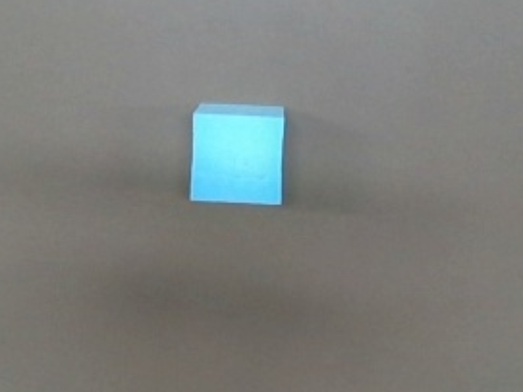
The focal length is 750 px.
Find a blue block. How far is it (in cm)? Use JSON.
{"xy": [236, 138], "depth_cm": 49.7}
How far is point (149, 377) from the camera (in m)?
0.59
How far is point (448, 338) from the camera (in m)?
0.58
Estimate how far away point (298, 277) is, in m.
0.57
